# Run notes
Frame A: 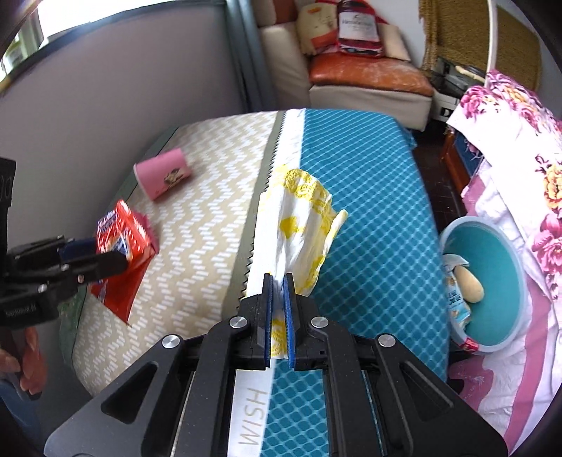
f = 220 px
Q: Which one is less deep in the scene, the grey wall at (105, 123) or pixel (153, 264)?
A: pixel (153, 264)
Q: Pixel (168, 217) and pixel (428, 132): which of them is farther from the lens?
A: pixel (428, 132)
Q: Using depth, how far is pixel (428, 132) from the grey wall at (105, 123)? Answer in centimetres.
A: 161.9 centimeters
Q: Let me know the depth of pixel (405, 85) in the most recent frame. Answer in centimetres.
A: 76.7 centimeters
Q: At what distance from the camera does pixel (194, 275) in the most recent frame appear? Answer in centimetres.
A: 23.9 centimeters
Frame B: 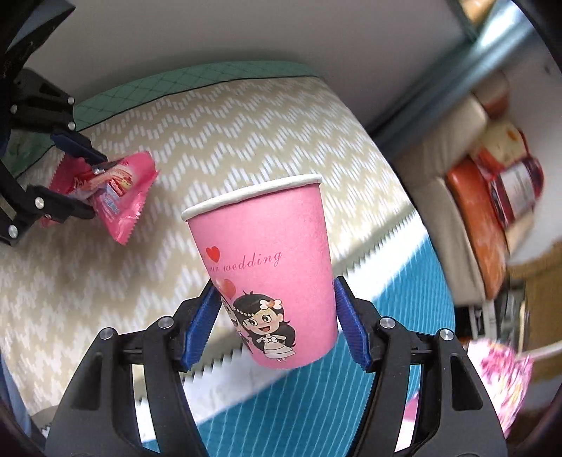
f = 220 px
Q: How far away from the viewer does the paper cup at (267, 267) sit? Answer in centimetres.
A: 8.0 centimeters
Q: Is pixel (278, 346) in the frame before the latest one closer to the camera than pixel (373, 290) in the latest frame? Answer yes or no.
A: yes
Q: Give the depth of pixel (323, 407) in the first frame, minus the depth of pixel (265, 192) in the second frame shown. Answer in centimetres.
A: 6.3 centimeters
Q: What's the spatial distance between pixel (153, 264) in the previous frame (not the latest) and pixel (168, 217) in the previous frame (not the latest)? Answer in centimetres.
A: 8.1 centimeters
